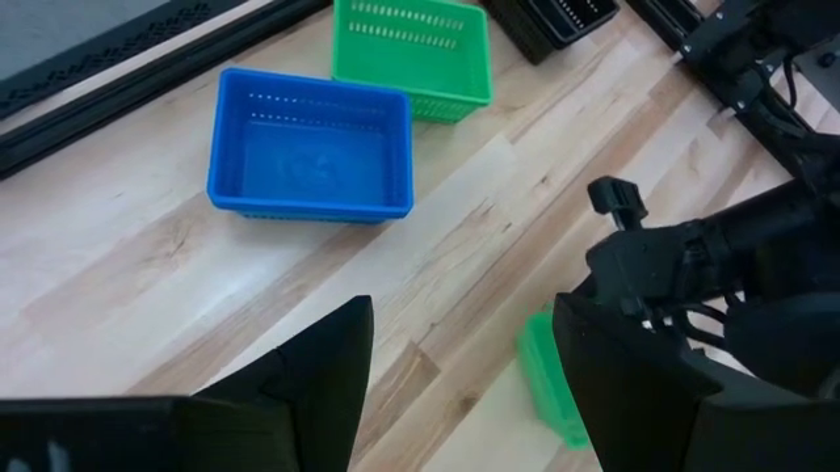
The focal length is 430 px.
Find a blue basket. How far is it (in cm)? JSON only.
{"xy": [310, 159], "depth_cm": 39.8}
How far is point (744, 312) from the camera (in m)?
0.229
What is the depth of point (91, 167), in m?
0.355
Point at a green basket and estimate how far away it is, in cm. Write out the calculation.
Position in the image: (412, 43)
Opposite edges: (334, 61), (488, 61)
Apparent span = 488 - 334 = 154 px
Real span ≈ 16.2 cm
Distance from the camera = focal length · real span / apparent span = 430 · 16.2 / 154 = 45.2 cm
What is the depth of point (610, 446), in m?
0.080
